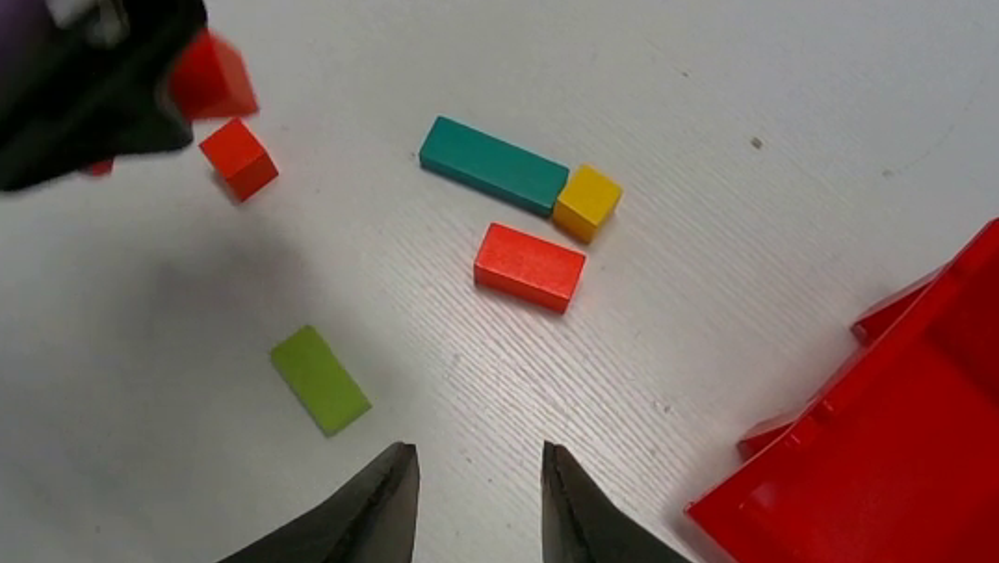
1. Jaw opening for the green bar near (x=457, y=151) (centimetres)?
2.8 cm.
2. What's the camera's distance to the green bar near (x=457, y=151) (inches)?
14.8 in.
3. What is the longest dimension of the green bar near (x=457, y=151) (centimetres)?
7.4 cm.
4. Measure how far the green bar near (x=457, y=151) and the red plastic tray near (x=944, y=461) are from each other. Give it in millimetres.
293 mm.
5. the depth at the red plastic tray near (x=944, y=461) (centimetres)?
36.2 cm.
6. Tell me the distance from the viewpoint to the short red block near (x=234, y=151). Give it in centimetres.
35.8 cm.
